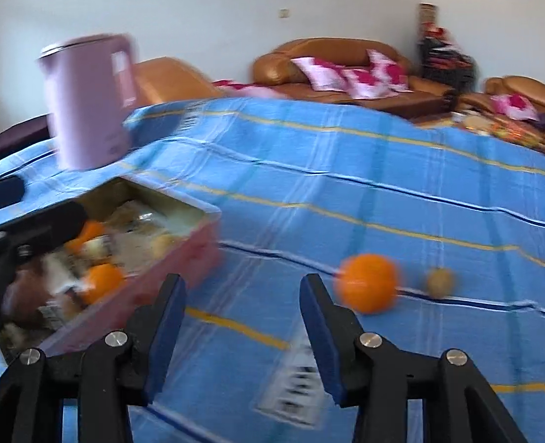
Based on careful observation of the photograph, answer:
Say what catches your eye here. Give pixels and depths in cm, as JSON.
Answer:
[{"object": "tin", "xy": [158, 267], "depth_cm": 19.0}, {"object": "loose orange", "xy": [368, 283], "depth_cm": 19.8}, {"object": "small fruit", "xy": [440, 282], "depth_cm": 20.9}]

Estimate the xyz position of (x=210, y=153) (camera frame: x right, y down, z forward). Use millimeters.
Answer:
(-86, -95, 407)

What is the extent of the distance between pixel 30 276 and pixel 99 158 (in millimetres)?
294

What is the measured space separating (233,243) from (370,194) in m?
0.170

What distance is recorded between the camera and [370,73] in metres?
2.530

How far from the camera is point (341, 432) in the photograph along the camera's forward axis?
0.454 feet

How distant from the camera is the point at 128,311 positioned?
17.3 centimetres

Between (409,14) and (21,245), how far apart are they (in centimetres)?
448.6

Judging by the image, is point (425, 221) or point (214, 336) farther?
point (425, 221)

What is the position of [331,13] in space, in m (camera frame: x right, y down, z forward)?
(0.664, -2.085, 2.508)

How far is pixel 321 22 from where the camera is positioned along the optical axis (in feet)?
8.202

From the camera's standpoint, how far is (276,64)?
86.78 inches

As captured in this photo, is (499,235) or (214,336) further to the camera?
(499,235)

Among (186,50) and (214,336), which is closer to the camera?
(214,336)

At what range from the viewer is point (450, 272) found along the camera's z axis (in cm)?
21.0

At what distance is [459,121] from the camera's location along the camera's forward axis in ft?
4.836

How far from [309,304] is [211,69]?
2.519 meters

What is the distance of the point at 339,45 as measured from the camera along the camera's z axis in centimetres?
248.0
